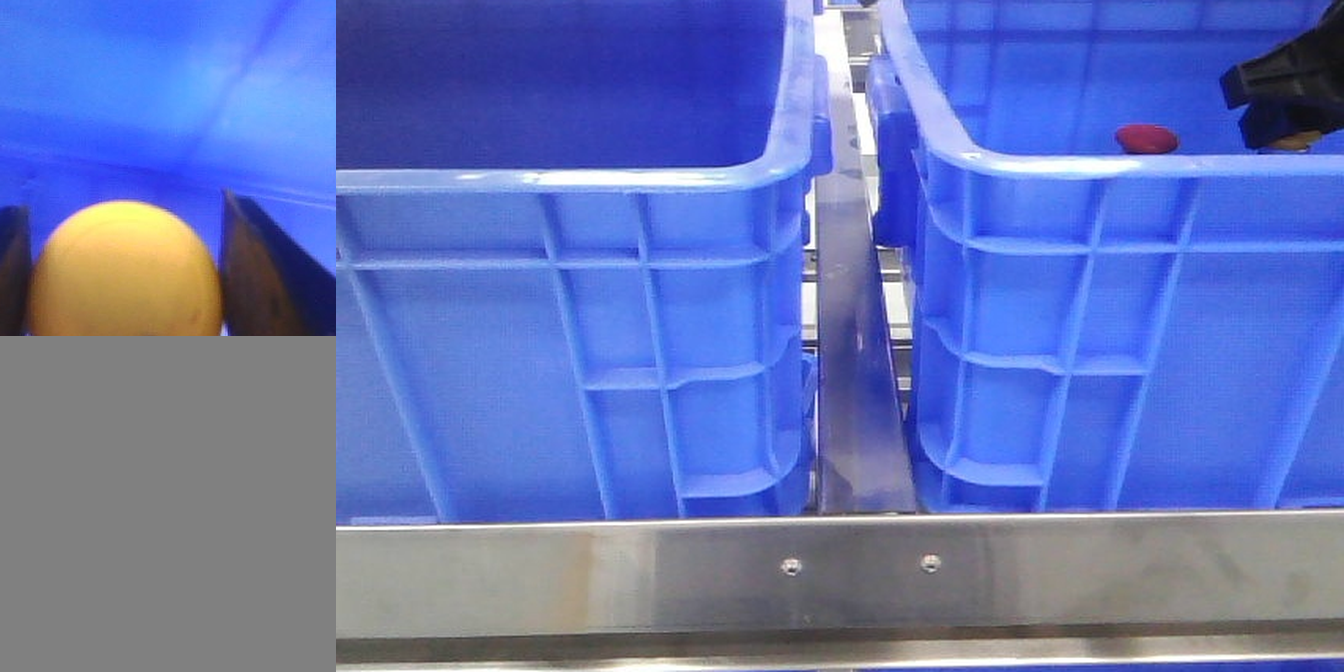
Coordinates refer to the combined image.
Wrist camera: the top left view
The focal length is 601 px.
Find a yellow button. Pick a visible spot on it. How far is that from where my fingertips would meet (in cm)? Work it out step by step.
Where the fingertips would meet: pixel (126, 248), depth ≈ 11.7 cm
Yellow button: pixel (127, 296), depth ≈ 10.3 cm
Ahead = object depth − fingertip depth = 10.3 − 11.7 = -1.4 cm
Right of the fingertips ≈ 0.0 cm
Down from the fingertips ≈ 0.4 cm
Total distance = √(ahead² + right² + down²) = √((-1.4)² + 0.0² + 0.4²) = 1.5 cm
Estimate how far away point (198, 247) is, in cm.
11.5
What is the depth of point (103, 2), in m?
0.096
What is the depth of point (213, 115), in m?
0.131
